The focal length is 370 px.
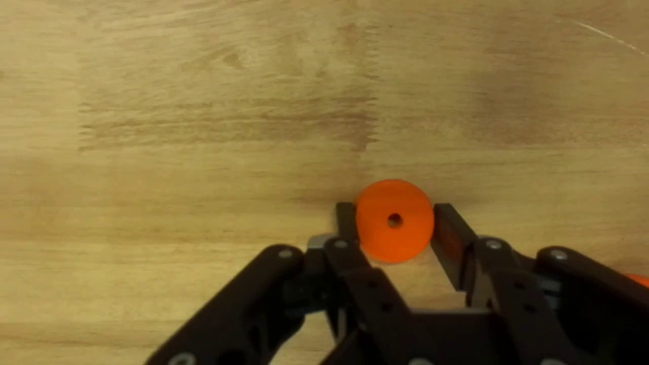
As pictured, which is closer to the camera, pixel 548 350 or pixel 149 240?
pixel 548 350

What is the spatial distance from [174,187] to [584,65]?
0.198 m

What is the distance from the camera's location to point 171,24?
16.8 centimetres

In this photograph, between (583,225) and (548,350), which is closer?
(548,350)

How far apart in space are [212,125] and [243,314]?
103mm

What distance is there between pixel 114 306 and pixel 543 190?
8.15 inches

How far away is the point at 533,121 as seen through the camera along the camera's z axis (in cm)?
17.4

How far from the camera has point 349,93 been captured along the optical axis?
0.561ft

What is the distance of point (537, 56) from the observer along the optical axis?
0.566 ft

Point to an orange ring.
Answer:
[392, 243]

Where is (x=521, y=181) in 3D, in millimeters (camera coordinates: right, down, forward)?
(92, -1, 174)

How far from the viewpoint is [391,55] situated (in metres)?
0.171

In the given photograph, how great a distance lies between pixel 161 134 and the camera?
0.170 metres

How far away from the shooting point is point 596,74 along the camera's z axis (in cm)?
17.3

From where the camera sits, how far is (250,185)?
0.564ft

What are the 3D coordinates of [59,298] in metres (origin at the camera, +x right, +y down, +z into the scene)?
(-0.123, 0.053, 0.172)

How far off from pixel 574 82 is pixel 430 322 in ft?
0.480

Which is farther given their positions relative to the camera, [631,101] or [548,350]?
[631,101]
